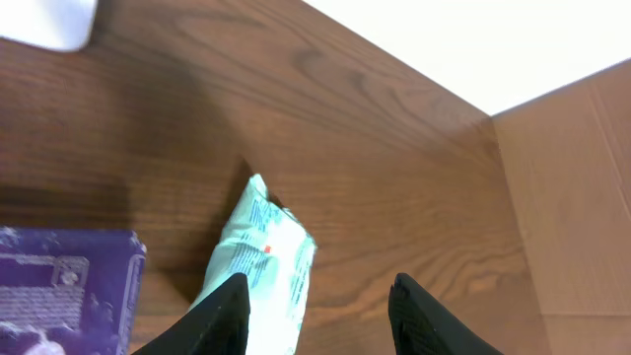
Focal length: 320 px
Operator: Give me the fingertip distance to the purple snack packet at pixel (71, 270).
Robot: 10.4 cm
